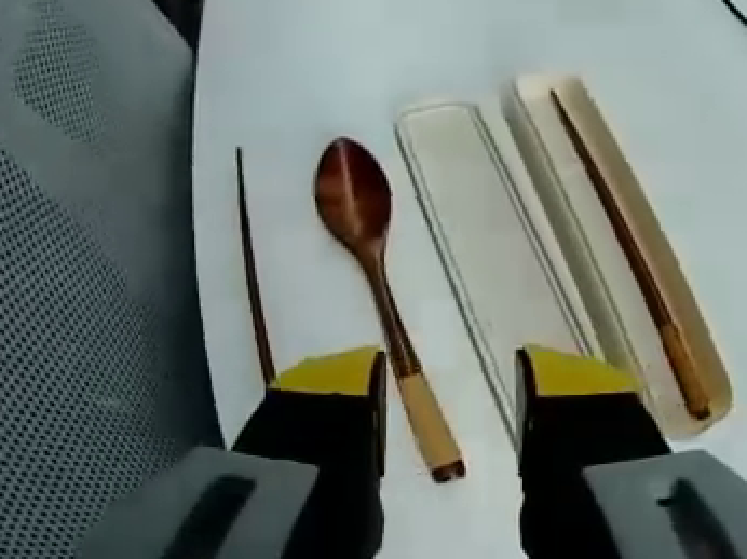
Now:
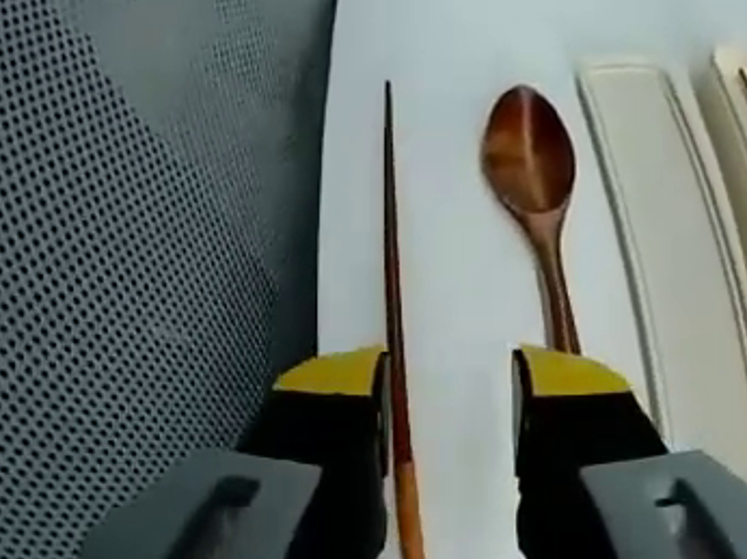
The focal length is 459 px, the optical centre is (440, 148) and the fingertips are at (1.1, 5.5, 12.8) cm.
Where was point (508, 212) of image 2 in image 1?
[340, 242]
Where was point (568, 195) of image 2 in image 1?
[388, 223]
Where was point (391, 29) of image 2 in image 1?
[240, 101]
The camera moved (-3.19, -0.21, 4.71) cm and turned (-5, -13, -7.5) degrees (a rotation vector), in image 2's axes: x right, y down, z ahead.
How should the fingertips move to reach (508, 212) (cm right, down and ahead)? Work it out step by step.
In image 1: (340, 242)
Lens distortion: too large to triangulate
Depth ≈ 19.4 cm
Right of the camera = (x − centre x) × depth / focal length = (508 − 440) × 19.4 / 459 = 2.9 cm
Down from the camera = (y − centre y) × depth / focal length = (212 − 148) × 19.4 / 459 = 2.7 cm
Offset = (right, down, depth) − fingertips = (2.9, 2.7, 19.4) − (1.1, 5.5, 12.8) = (1.8, -2.8, 6.6) cm
If I closed now, would that point be between the fingertips? no
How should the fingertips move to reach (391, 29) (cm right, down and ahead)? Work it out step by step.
In image 1: (240, 101)
Lens distortion: too large to triangulate
Depth ≈ 24.8 cm
Right of the camera ≈ -2.7 cm
Down from the camera ≈ -6.7 cm
Offset = (right, down, depth) − fingertips = (-2.7, -6.7, 24.8) − (1.1, 5.5, 12.8) = (-3.8, -12.2, 12.0) cm
If I closed now, would that point be between the fingertips? no
